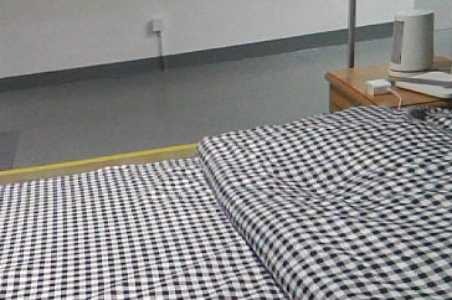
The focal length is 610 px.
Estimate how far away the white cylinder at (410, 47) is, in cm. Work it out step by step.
Real size ≈ 17.9 cm
Opposite edges: (410, 71), (412, 11)
Apparent size = √((412 - 410)² + (71 - 11)²) = 60 px
Depth = focal length · real size / apparent size = 610 · 17.9 / 60 = 182.0 cm
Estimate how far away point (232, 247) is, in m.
1.086
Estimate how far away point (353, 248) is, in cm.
90.2
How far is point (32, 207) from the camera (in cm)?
136.5
